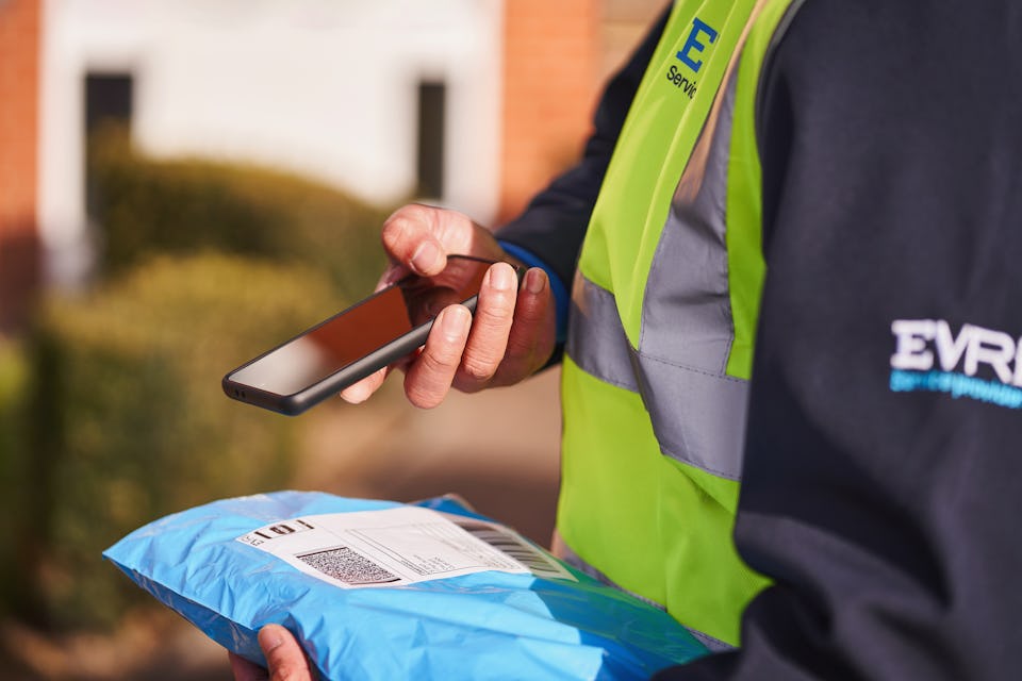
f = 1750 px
When you look at this photo, can you tell me which of the two, the surface at (x=719, y=270) or the white shipping label, is positioned farther away from the camera that took it? Return JSON.
Answer: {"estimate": "white shipping label"}
Is the camera closer to the surface at (x=793, y=495) than to the smartphone @ (x=356, y=341)? Return JSON.
Answer: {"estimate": true}
Report the depth value at the surface at (x=824, y=23). (in m) Return JSON.
Answer: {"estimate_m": 0.587}
Please give distance of the surface at (x=824, y=23) from the white shipping label @ (x=394, y=548). (in m) Return JSON.
Answer: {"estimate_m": 0.283}
